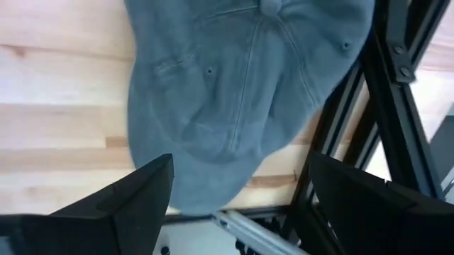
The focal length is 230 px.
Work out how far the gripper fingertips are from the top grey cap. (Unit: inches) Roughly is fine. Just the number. 4
